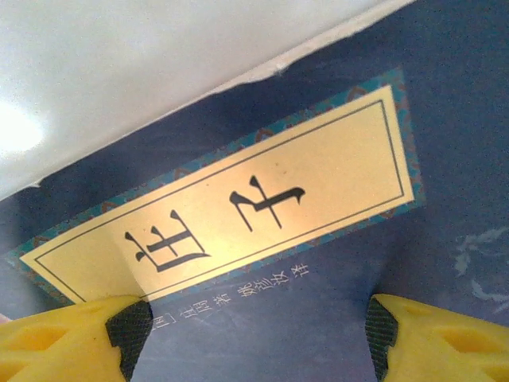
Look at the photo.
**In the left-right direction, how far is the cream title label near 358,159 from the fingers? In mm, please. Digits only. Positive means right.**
+24

